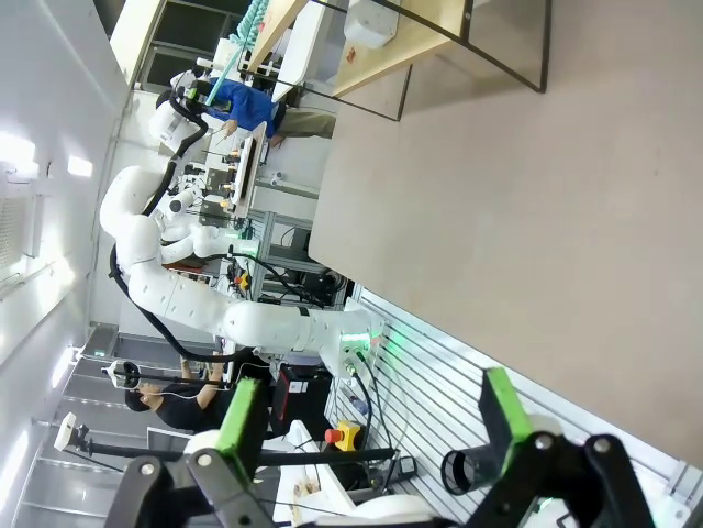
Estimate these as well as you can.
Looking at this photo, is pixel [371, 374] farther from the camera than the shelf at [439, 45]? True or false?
true

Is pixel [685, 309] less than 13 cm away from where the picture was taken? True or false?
false

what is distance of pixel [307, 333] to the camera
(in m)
0.994 m

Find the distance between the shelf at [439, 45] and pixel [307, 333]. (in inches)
29.6 in

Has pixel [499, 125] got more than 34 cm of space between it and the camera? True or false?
true

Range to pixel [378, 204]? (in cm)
85.1 cm

